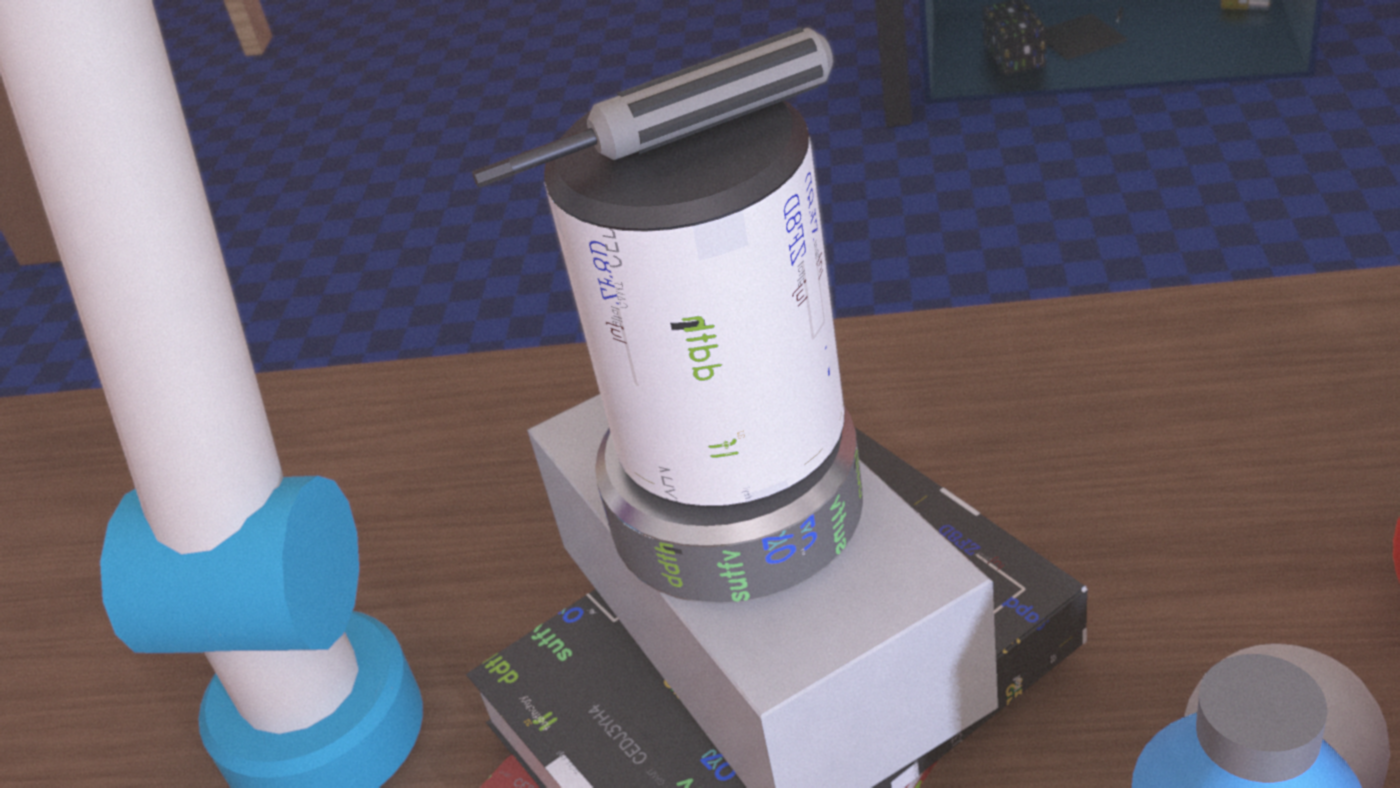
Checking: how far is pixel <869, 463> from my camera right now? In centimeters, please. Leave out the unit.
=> 59.2
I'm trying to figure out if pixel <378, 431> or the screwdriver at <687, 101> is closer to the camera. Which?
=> screwdriver at <687, 101>
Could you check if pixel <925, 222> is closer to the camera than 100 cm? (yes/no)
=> no
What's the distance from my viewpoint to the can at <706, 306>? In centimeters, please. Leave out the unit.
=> 38.9
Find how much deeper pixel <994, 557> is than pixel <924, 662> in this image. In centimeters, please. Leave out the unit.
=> 8.9
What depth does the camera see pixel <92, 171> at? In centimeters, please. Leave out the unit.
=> 43.2
